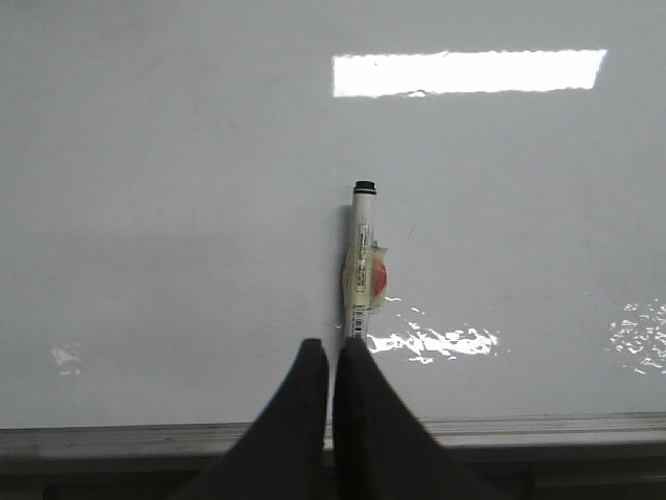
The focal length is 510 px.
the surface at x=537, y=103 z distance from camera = 0.37 metres
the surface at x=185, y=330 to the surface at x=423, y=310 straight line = 0.16 metres
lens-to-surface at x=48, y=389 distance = 0.34 metres
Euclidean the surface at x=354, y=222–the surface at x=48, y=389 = 0.22 metres
